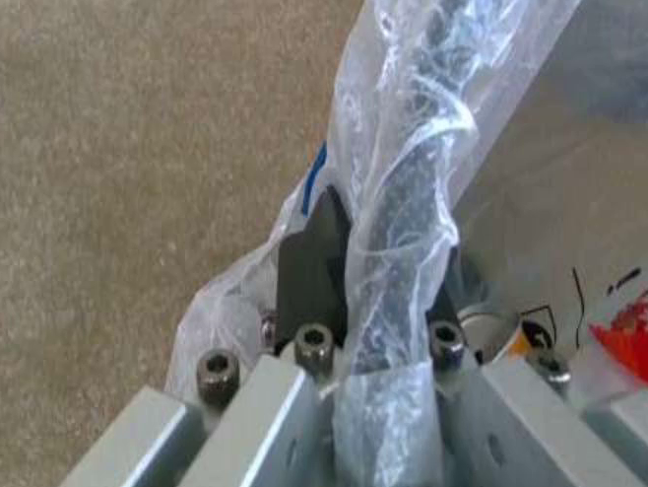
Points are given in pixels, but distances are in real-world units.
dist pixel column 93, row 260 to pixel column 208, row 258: 9.3 centimeters
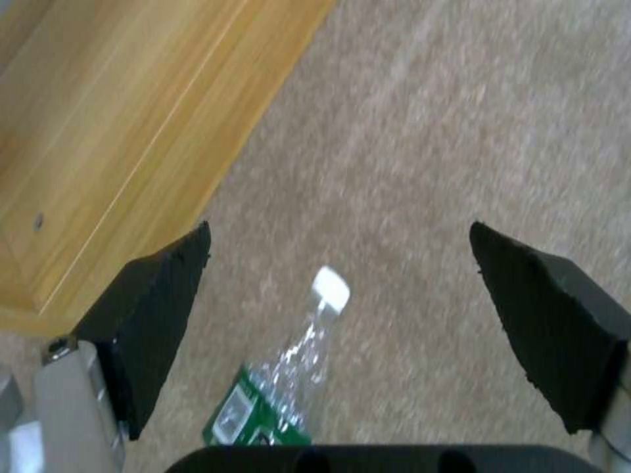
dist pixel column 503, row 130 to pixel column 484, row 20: 10.4 centimeters
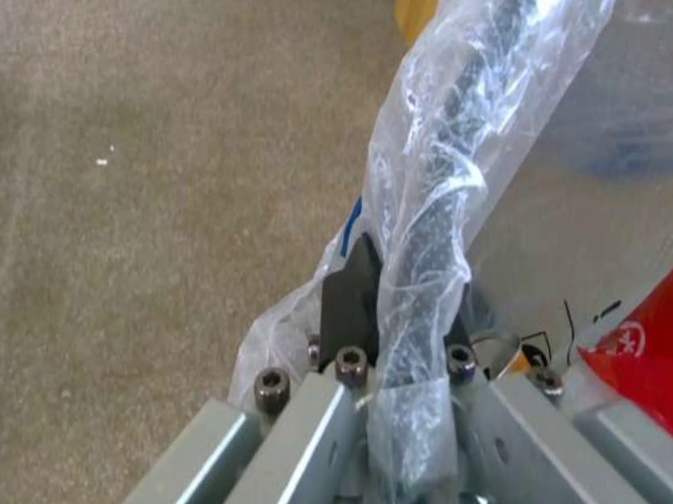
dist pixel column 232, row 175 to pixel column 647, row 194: 44.8 centimeters
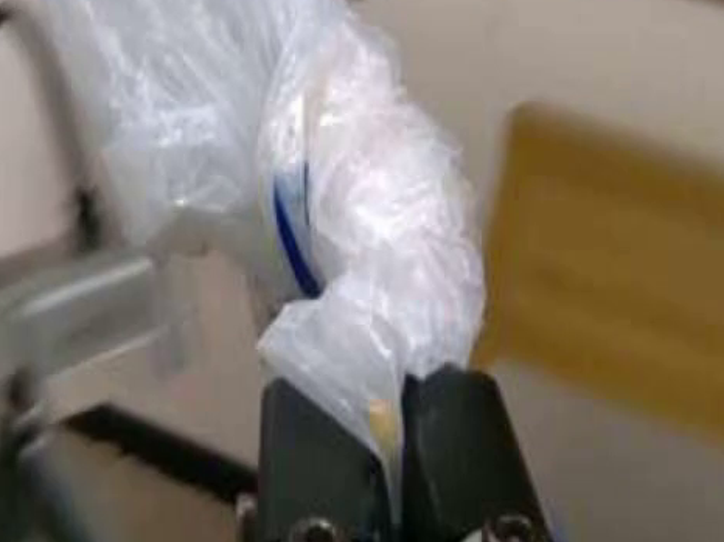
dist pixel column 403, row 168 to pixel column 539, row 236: 25.5 centimeters
